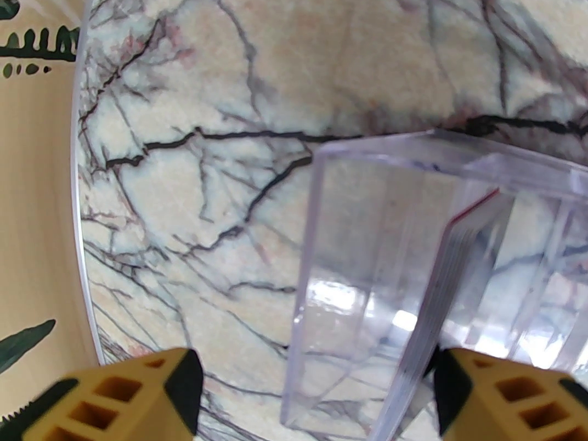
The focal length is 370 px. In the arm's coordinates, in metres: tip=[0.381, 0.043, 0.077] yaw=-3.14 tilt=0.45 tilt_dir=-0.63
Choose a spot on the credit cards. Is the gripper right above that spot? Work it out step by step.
Credit cards: pixel (445, 275)
Going straight down, the gripper lands at: (357, 262)
Error right in the picture ≈ 0.034 m
Error up in the picture ≈ 0.030 m, ignoring height (the point only appears below the landing spot because of the viewpoint)
Picture right, in the arm's axes = (cos(yaw), sin(yaw)) = (cos(-3.14), sin(-3.14)) = (-1.000, -0.002)
Picture up, in the arm's axes = (-sin(yaw), cos(yaw)) = (0.002, -1.000)
Move = error right × picture right + error up × picture up = 0.034 × (-1.000, -0.002) + 0.030 × (0.002, -1.000) = (-0.034, -0.030) m
New position = tip + move = (0.381, 0.043) + (-0.034, -0.030) = (0.347, 0.013) m
Length of the move = √((-0.034)² + (-0.030)²) = 0.045 m
Lined up (within 0.02 m)? 0.045 ≥ 0.02, so no
